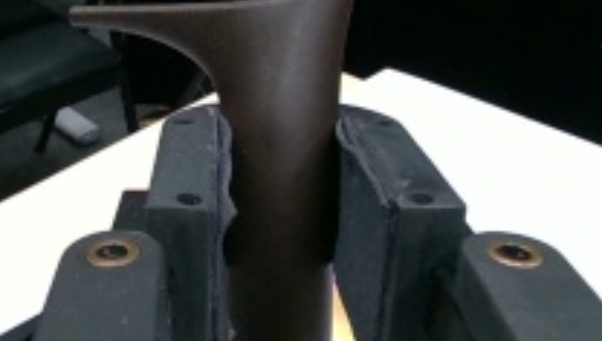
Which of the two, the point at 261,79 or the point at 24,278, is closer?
the point at 261,79

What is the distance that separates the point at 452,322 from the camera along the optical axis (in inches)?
3.02

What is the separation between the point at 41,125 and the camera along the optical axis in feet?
5.043

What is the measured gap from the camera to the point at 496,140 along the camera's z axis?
0.480m

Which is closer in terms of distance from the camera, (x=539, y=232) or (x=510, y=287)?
(x=510, y=287)

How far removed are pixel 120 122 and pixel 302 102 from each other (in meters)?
1.555

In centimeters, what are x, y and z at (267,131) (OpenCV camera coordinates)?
(-0.5, -0.6, 9.5)

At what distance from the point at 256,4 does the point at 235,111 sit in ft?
0.053

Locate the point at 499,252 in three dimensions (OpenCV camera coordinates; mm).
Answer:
(22, 9, 75)

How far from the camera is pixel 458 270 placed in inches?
2.95

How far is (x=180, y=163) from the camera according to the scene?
85mm

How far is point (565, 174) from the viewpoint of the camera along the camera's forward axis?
0.454 meters

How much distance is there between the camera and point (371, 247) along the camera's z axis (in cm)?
8.4

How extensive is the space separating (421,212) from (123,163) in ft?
1.296

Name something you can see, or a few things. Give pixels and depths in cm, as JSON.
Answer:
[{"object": "comb", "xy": [279, 30], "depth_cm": 9.2}]

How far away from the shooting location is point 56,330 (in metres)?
0.057

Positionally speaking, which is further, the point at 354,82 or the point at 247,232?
the point at 354,82
